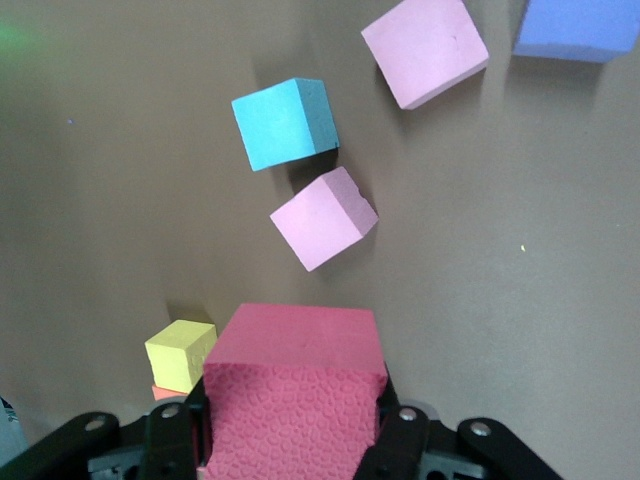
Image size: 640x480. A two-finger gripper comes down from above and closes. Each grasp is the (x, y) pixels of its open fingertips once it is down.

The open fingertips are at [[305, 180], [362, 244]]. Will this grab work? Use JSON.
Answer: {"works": true}

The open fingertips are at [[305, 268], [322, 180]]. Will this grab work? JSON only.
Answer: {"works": false, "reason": "finger_hits_object"}

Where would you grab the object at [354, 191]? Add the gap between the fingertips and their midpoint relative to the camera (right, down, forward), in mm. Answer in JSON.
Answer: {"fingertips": [[300, 177], [355, 254]], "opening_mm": 84, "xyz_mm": [5, -25, 347]}

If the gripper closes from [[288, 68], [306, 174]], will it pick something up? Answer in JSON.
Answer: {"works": true}

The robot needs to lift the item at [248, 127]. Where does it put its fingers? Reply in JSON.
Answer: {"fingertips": [[276, 82], [303, 166]]}

